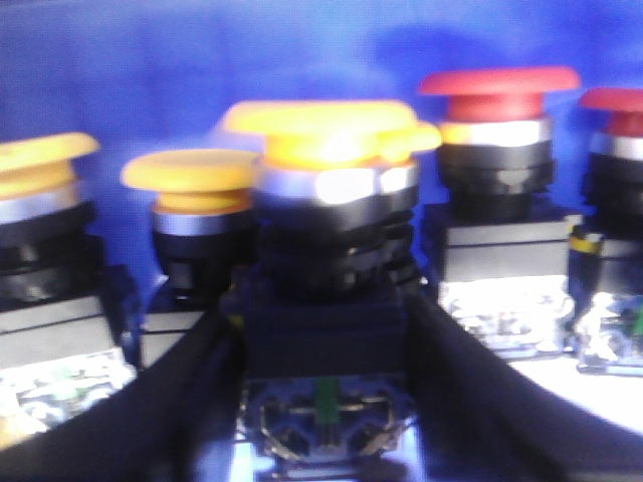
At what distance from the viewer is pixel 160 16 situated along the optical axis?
140 mm

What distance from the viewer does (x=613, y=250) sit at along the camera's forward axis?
0.13 m

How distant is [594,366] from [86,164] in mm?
155

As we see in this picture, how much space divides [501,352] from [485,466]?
66 mm

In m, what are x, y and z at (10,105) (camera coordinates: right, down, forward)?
(-0.091, -0.033, 0.144)

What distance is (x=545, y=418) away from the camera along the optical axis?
0.220 feet

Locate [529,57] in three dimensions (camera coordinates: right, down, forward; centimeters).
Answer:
(6.3, -4.9, 15.0)

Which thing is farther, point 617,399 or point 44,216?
point 617,399

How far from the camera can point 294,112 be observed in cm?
9.2

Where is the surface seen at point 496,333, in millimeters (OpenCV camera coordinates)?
(46, 31, 131)

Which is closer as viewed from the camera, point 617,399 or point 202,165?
point 202,165

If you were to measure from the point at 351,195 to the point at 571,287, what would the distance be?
7.8 cm

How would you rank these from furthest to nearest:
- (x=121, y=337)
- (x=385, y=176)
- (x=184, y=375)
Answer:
(x=121, y=337) > (x=385, y=176) > (x=184, y=375)

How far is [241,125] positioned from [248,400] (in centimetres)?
5.6

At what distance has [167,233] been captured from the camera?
118 mm

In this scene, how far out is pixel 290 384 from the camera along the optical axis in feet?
0.33

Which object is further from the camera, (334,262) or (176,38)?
(176,38)

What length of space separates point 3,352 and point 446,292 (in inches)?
4.45

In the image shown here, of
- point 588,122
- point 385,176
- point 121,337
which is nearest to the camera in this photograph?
point 385,176

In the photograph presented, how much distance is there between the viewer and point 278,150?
10.0 cm

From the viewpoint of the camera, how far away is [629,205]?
0.427ft

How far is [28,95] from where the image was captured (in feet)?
0.47

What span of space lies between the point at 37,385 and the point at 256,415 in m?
0.06
